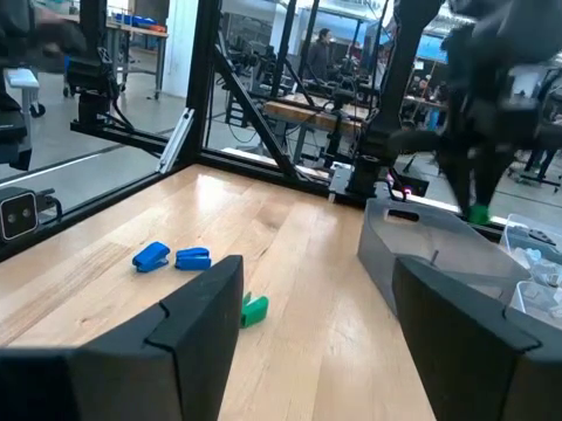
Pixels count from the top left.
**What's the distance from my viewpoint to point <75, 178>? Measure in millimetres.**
2385 mm

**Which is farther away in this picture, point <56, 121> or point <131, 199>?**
Point <56, 121>

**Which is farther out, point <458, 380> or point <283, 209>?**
Point <283, 209>

